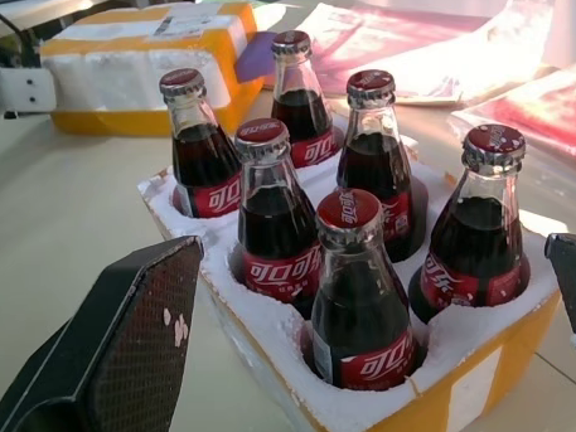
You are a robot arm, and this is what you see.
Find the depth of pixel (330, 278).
21.6 centimetres.
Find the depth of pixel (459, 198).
24.2 centimetres.
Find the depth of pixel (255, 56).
60.6 centimetres.
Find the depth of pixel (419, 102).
56.7 centimetres.
